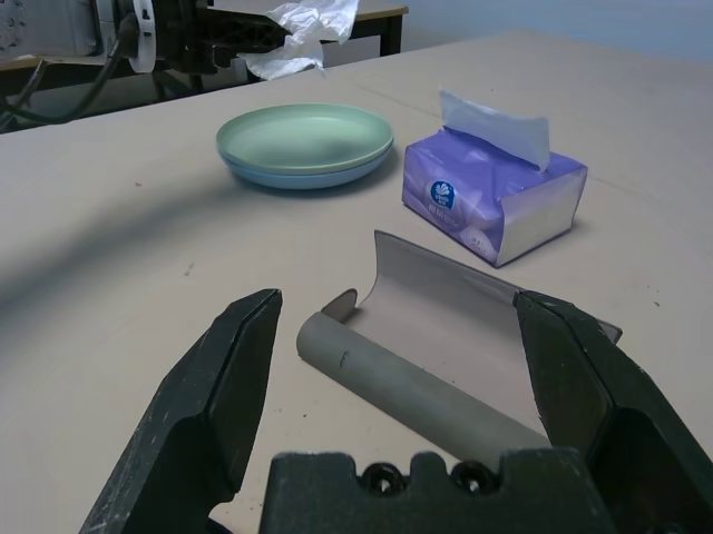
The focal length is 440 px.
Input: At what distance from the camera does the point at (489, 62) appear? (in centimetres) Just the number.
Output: 83.9
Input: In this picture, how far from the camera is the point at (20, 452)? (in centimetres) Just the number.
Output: 21.4
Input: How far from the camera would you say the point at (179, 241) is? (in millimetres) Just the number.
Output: 359
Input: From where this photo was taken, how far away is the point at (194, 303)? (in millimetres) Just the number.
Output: 302
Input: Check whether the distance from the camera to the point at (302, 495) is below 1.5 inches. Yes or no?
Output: No.
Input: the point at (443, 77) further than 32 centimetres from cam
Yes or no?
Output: Yes.
